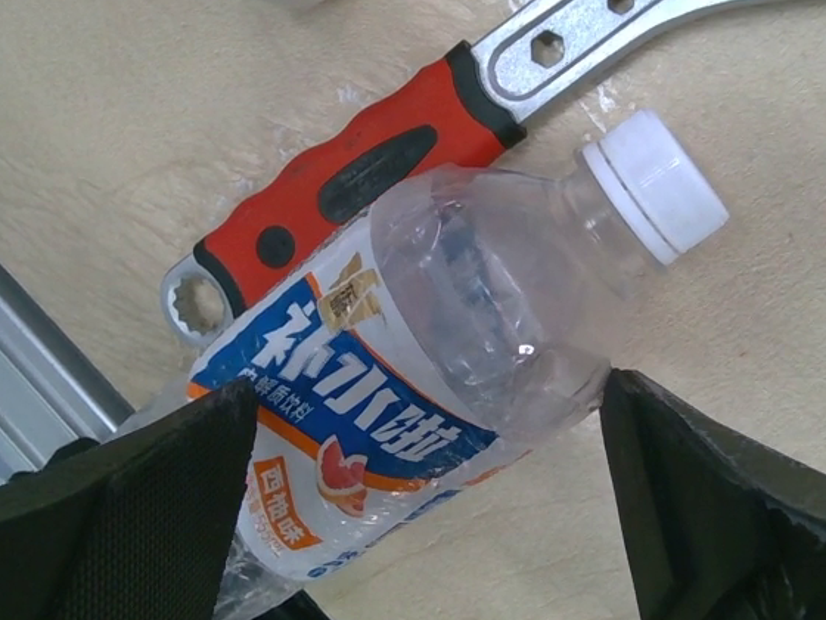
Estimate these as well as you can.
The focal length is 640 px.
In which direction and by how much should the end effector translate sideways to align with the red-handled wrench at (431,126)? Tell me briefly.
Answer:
0.4 cm to the left.
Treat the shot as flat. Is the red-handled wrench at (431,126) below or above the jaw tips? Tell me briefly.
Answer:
The red-handled wrench at (431,126) appears above the jaw tips in the shot.
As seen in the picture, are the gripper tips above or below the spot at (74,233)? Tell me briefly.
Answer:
In the picture, the gripper tips are below the spot at (74,233).
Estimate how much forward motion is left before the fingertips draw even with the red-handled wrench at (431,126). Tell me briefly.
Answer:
Still 6.0 cm.
